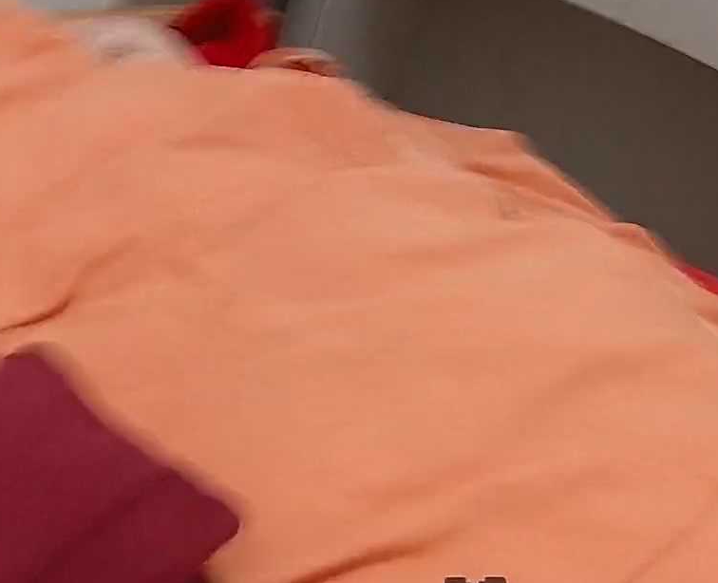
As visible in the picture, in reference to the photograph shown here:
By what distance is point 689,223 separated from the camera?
190.5cm

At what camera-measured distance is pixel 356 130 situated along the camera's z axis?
593mm

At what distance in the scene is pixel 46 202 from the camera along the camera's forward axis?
1.444ft

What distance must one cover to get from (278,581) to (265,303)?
175mm

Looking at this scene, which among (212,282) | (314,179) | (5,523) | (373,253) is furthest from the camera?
(314,179)

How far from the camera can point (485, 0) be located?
2004mm

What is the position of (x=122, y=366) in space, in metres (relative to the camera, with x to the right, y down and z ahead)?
(-0.111, 0.031, 0.317)

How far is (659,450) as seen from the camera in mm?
335

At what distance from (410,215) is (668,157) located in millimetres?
1666

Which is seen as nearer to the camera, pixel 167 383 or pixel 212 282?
pixel 167 383

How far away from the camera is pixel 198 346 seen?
341mm

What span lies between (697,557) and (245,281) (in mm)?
272

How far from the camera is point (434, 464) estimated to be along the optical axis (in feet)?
0.98

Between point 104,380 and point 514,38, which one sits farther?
point 514,38

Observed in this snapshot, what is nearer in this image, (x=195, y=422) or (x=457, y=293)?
(x=195, y=422)

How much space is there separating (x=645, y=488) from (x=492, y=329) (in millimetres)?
124

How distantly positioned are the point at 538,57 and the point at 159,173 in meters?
1.75

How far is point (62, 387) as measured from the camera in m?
0.27

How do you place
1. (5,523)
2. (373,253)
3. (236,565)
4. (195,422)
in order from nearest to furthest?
(5,523) → (236,565) → (195,422) → (373,253)

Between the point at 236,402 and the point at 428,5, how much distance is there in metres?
2.02

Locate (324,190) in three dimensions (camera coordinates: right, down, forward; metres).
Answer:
(-0.025, -0.070, 0.489)

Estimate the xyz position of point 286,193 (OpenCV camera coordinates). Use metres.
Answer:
(-0.049, -0.067, 0.475)

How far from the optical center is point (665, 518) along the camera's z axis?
29.6 centimetres
